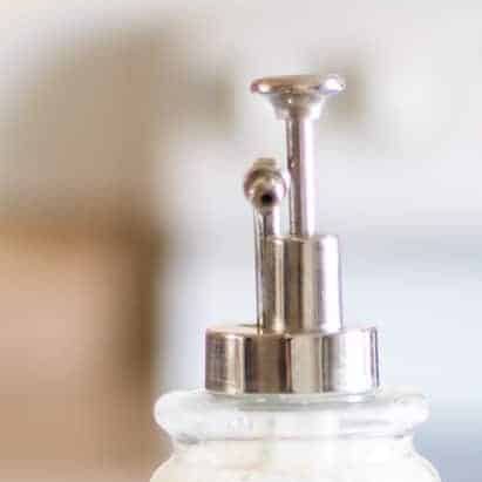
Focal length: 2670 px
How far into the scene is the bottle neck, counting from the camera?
60.8 cm
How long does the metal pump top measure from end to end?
7.2 cm
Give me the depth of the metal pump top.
60.3 cm
